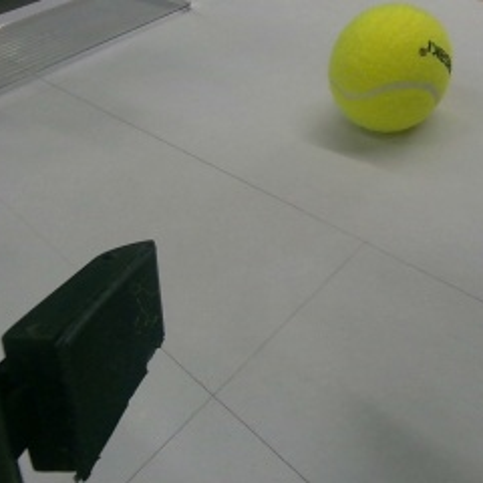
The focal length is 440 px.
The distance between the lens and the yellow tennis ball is 213 mm.
